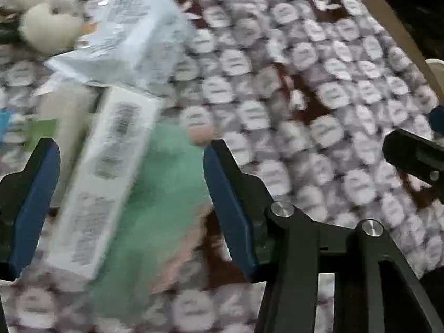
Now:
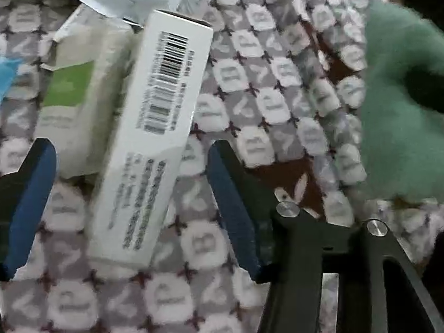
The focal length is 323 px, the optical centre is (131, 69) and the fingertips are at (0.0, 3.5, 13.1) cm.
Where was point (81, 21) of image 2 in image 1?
[58, 82]
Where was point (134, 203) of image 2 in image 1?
[83, 229]
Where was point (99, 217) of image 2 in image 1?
[58, 239]
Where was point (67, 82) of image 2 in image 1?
[41, 133]
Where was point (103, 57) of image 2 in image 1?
[64, 116]
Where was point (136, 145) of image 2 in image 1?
[90, 187]
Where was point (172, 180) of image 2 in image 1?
[119, 212]
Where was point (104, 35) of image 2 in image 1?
[69, 98]
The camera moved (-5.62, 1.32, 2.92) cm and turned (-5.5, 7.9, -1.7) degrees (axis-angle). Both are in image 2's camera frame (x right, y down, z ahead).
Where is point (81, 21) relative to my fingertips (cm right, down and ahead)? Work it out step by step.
Match in image 1: (58, 82)
Lens distortion: small
Corrected for the turn = (58, 82) rotated by (5.5, -7.9, 1.7) degrees = (9, 48)
Disparity in x = 9 - 81 = -72 px
Pixels from centre = 9 - 131 = -122 px
Depth = (focal length * move right - pixels from centre * move ahead) / disparity = (323 * (-5.62) - (-122) * 2.92) / (-72) = (-1815.26 - (-356.24)) / (-72) = -1459.02 / (-72) = 20.3 cm
Right of the camera = (x - centre x) * depth / focal length = (81 - 131) * 20.3 / 323 = -3.1 cm
Down from the camera = (y - centre y) * depth / focal length = (21 - 69) * 20.3 / 323 = -3.0 cm
From the fingertips = (right, down, depth) - fingertips = (-3.1, -3.0, 20.3) - (0.0, 3.5, 13.1) = (-3.1, -6.5, 7.2) cm
Would closing now pinch that exact spot? no
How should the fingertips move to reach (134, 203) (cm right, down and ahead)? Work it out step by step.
Match in image 1: (83, 229)
Lens distortion: too large to triangulate
Depth: about 11.4 cm
Right of the camera: about 0.1 cm
Down from the camera: about 5.0 cm
From the fingertips = (right, down, depth) - fingertips = (0.1, 5.0, 11.4) - (0.0, 3.5, 13.1) = (0.1, 1.5, -1.7) cm
Would closing now pinch that exact spot? maybe
